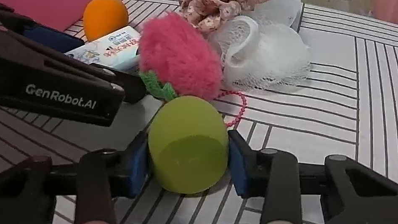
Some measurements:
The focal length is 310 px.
Measured across, the green sponge at (190, 150) comes to 3 cm.
